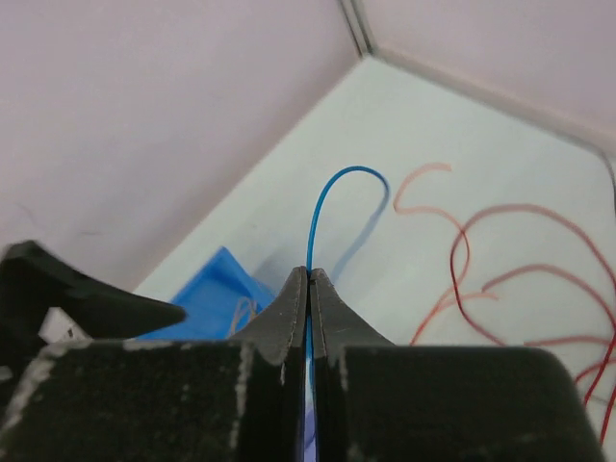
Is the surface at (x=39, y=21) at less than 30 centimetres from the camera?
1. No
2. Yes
1
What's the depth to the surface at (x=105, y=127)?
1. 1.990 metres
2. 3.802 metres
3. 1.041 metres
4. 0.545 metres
4
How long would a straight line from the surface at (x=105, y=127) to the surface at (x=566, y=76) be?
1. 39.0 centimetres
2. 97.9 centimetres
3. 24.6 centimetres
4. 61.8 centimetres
4
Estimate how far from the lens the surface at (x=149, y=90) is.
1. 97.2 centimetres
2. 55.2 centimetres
2
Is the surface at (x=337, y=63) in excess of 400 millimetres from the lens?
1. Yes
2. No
1
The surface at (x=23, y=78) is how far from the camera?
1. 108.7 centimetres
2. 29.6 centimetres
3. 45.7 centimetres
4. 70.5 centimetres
3
